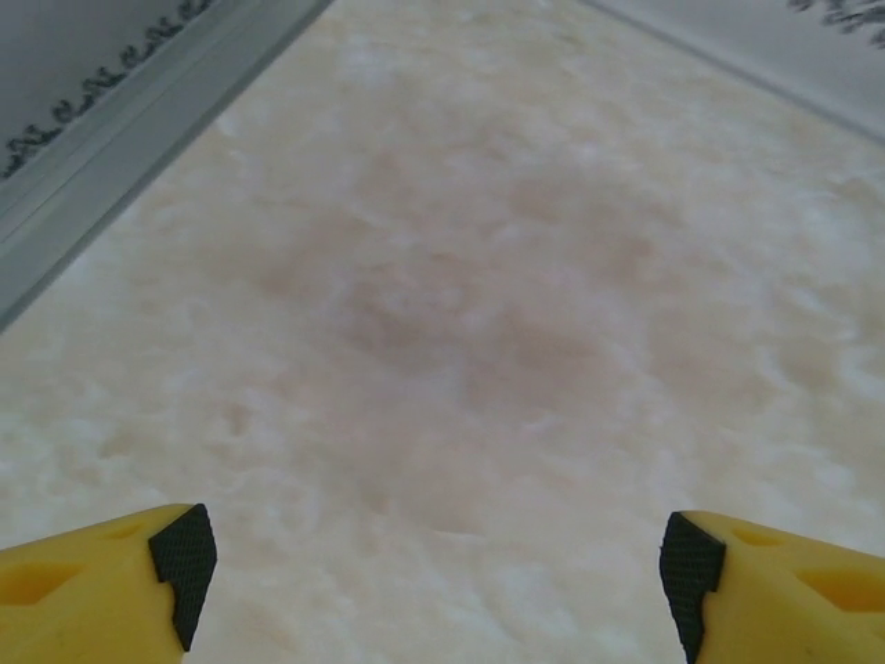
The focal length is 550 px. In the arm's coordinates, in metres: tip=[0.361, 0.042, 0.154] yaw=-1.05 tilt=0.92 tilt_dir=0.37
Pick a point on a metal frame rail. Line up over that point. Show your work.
Metal frame rail: at (123, 123)
Spot straight below the gripper: (370, 569)
Offset right in the image ≈ -0.149 m
Offset up in the image ≈ 0.227 m
Image right, in the arm's axes = (cos(yaw), sin(yaw)) = (cos(-1.05), sin(-1.05)) = (0.498, -0.867)
Image up, in the arm's axes = (-sin(yaw), cos(yaw)) = (0.867, 0.498)
Move = offset right * image right + offset up * image up = -0.149 * (0.498, -0.867) + 0.227 * (0.867, 0.498) = (0.123, 0.242) m
Target = tip + move = (0.361, 0.042) + (0.123, 0.242) = (0.484, 0.284) m
Length of the move = sqrt(0.123^2 + 0.242^2) = 0.271 m
Lined up before moving (within 0.02 m)? 0.271 >= 0.02, so no
